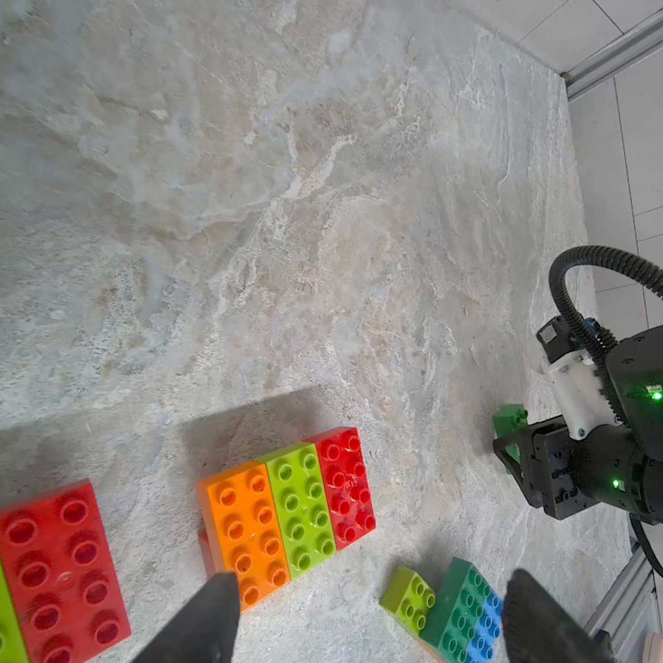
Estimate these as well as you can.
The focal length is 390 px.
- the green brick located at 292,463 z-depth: 21.4 centimeters
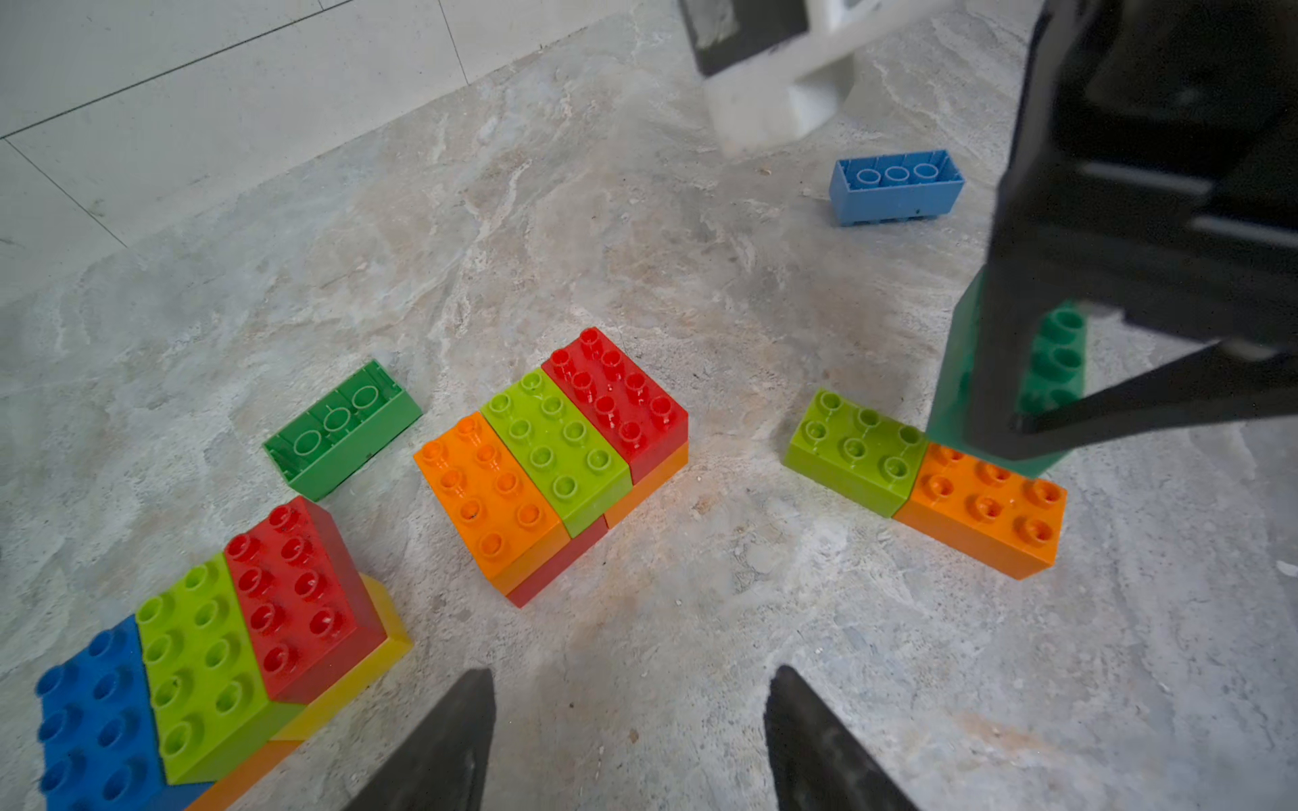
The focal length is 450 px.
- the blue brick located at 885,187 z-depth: 25.7 centimeters
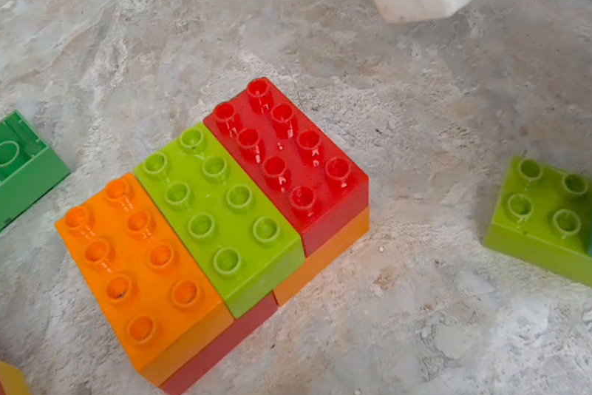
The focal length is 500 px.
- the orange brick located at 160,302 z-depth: 15.6 centimeters
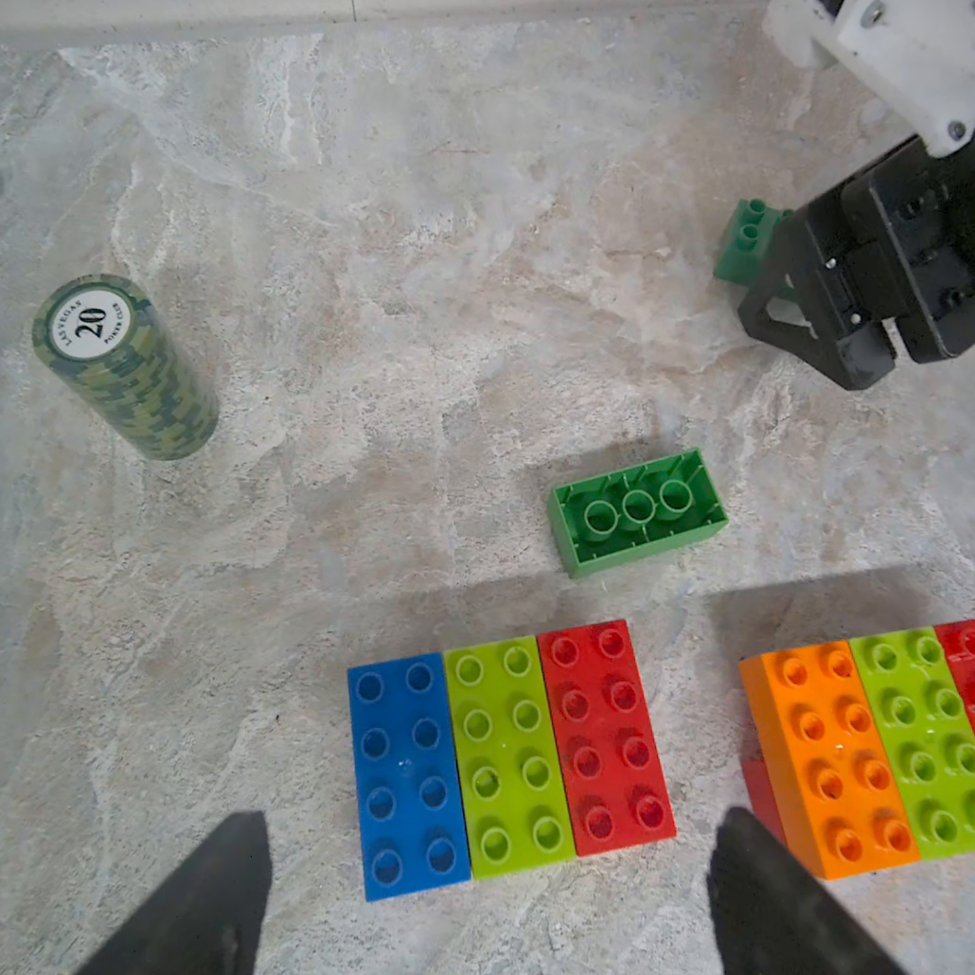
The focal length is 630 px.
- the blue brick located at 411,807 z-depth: 19.2 centimeters
